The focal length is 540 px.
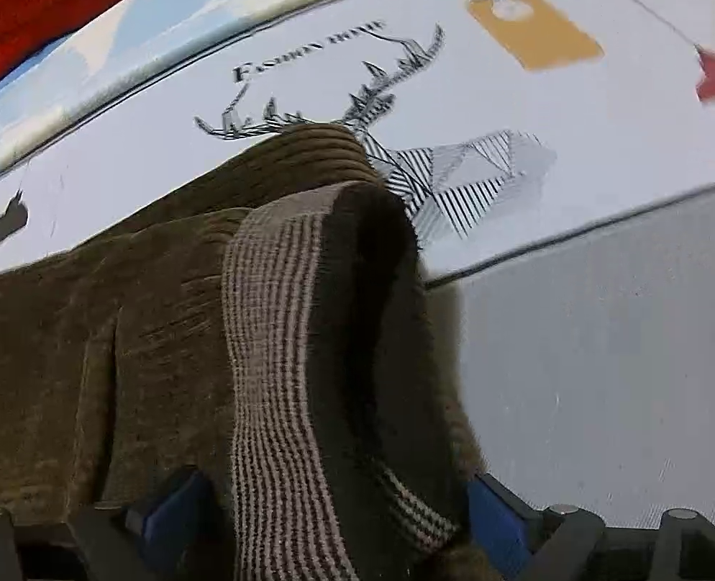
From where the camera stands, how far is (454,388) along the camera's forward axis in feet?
0.69

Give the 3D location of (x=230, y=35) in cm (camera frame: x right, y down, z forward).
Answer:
(-11.4, -23.9, 45.1)

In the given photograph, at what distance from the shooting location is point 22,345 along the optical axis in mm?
225

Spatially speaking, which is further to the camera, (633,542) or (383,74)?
(383,74)

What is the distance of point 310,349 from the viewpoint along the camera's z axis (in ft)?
0.41

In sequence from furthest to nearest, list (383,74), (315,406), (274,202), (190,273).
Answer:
(383,74)
(190,273)
(274,202)
(315,406)

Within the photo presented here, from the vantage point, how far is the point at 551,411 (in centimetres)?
19.2

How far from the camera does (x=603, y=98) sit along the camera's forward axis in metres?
0.28

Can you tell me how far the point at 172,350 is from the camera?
0.602 feet

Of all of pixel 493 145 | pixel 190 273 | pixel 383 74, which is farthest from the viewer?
pixel 383 74

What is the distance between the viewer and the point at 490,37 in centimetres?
33.9

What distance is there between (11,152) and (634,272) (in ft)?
1.85

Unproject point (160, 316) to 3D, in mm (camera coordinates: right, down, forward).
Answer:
(-74, 9, 193)

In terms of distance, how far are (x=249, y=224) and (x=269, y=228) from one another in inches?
0.40

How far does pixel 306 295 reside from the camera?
0.434 ft

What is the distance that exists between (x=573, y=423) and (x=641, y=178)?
0.439ft

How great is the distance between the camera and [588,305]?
0.21 m

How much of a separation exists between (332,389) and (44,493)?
5.61 inches

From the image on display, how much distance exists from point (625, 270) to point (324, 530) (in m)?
0.18

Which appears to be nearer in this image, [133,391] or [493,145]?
[133,391]

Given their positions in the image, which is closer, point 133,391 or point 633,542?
point 633,542

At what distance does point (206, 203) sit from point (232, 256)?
0.296 feet

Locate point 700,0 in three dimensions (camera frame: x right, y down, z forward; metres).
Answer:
(0.270, -0.238, 0.316)
